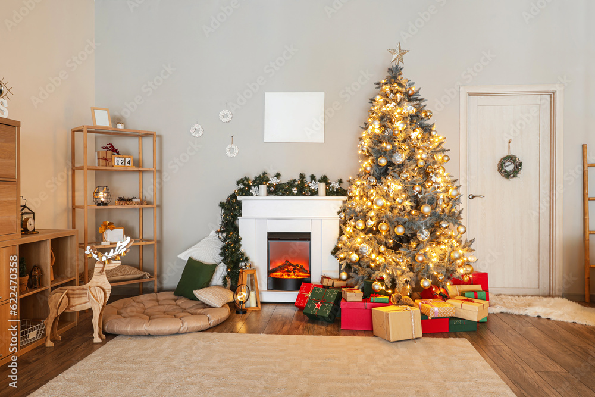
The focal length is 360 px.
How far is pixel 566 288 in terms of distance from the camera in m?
4.24

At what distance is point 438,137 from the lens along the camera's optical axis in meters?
3.72

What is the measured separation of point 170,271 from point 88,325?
1.30 meters

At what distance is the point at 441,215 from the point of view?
11.5ft

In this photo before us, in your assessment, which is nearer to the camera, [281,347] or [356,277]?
[281,347]

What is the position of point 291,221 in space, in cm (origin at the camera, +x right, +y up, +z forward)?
(-6, -25, 408)

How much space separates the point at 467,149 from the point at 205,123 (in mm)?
3228

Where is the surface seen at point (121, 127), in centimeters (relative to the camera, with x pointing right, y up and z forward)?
(-204, 82, 420)

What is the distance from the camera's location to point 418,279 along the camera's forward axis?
3.74 m

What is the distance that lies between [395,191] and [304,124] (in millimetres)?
1534

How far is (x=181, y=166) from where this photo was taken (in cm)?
455

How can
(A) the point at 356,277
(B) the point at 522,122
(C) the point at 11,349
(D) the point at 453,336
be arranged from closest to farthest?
1. (C) the point at 11,349
2. (D) the point at 453,336
3. (A) the point at 356,277
4. (B) the point at 522,122

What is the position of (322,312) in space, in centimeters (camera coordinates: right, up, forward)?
(24, -108, 343)

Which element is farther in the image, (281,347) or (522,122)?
(522,122)

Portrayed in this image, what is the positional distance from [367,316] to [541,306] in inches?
77.4

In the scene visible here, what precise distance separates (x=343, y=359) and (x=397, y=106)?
95.6 inches

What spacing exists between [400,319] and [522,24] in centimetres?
374

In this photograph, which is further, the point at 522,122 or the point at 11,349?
the point at 522,122

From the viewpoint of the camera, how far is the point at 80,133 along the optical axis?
4273mm

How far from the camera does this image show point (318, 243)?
4047 mm

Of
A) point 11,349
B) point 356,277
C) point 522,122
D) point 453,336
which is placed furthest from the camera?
point 522,122

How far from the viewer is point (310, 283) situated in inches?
158

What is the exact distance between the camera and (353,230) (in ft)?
12.3
